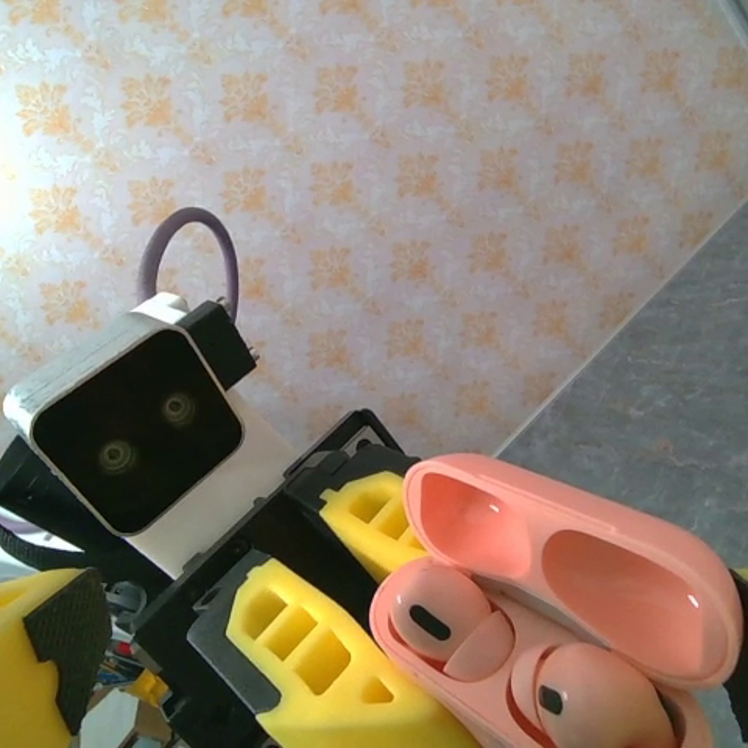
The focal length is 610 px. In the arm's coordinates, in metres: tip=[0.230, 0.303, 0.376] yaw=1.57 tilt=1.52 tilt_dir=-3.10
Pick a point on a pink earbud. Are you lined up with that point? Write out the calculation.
Pink earbud: at (446, 619)
Going straight down, the gripper lands at: (452, 630)
Offset right in the picture ≈ -0.001 m
Offset up in the picture ≈ 0.002 m
Picture right, in the arm's axes = (cos(yaw), sin(yaw)) = (cos(1.57), sin(1.57)) = (0.001, 1.000)
Picture up, in the arm's axes = (-sin(yaw), cos(yaw)) = (-1.000, 0.001)
Move = offset right * picture right + offset up * picture up = -0.001 * (0.001, 1.000) + 0.002 * (-1.000, 0.001) = (-0.002, -0.001) m
New position = tip + move = (0.230, 0.303) + (-0.002, -0.001) = (0.228, 0.302) m
Length of the move = sqrt((-0.002)^2 + (-0.001)^2) = 0.002 m
Lined up (within 0.02 m)? 0.002 < 0.02, so yes
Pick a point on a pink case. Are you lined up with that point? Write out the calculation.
Pink case: at (619, 577)
Going straight down, the gripper lands at: (452, 630)
Offset right in the picture ≈ 0.026 m
Offset up in the picture ≈ 0.000 m
Picture right, in the arm's axes = (cos(yaw), sin(yaw)) = (cos(1.57), sin(1.57)) = (0.001, 1.000)
Picture up, in the arm's axes = (-sin(yaw), cos(yaw)) = (-1.000, 0.001)
Move = offset right * picture right + offset up * picture up = 0.026 * (0.001, 1.000) + 0.000 * (-1.000, 0.001) = (0.000, 0.026) m
New position = tip + move = (0.230, 0.303) + (0.000, 0.026) = (0.230, 0.329) m
Length of the move = sqrt(0.000^2 + 0.026^2) = 0.026 m
Lined up (within 0.02 m)? 0.026 >= 0.02, so no
